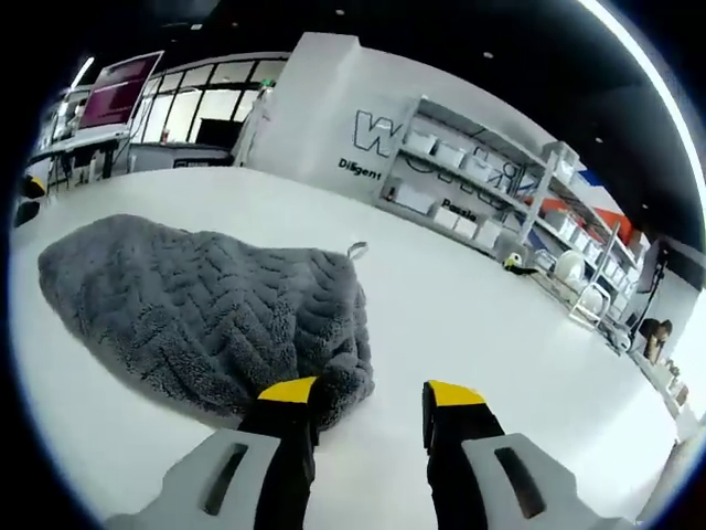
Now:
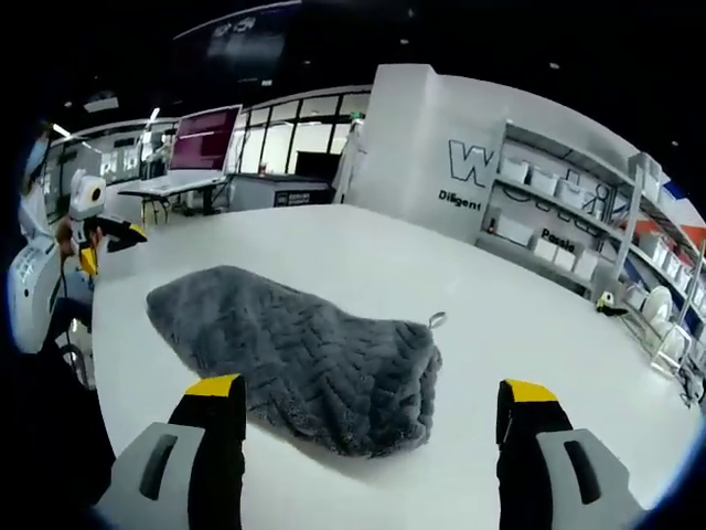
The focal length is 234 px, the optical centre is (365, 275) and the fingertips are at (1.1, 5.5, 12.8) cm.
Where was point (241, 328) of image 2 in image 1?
[126, 269]
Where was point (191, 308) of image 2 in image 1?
[76, 259]
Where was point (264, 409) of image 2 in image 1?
[157, 374]
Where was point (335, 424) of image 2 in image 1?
[253, 385]
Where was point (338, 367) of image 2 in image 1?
[246, 304]
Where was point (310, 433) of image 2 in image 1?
[223, 403]
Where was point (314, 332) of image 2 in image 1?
[213, 266]
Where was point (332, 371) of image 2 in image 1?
[239, 310]
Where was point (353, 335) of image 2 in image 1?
[260, 265]
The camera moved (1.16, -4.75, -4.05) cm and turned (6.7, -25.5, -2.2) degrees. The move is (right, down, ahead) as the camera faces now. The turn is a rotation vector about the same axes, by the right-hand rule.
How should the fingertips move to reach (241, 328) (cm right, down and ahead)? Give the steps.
In image 1: (126, 269)
Lens distortion: too large to triangulate
Depth by eye ~ 21.0 cm
Right of the camera ~ -12.7 cm
Down from the camera ~ 5.5 cm
From the fingertips = (right, down, depth) - fingertips = (-12.7, 5.5, 21.0) - (1.1, 5.5, 12.8) = (-13.8, 0.0, 8.2) cm
Between the fingers? no
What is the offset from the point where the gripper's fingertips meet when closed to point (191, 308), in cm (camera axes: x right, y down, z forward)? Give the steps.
In image 1: (76, 259)
Lens distortion: too large to triangulate
Depth by eye ~ 23.0 cm
Right of the camera ~ -21.8 cm
Down from the camera ~ 4.2 cm
From the fingertips = (right, down, depth) - fingertips = (-21.8, 4.2, 23.0) - (1.1, 5.5, 12.8) = (-22.9, -1.3, 10.2) cm
Between the fingers? no
